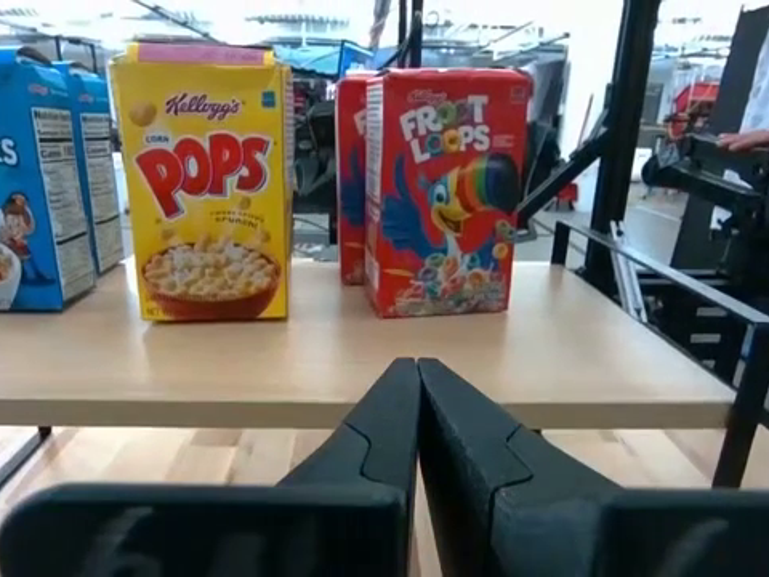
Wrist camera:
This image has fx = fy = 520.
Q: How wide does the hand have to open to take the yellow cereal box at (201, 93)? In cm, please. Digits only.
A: 7.5
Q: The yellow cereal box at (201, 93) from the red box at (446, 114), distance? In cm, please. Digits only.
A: 11.4
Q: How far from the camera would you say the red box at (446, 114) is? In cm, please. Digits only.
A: 24.9
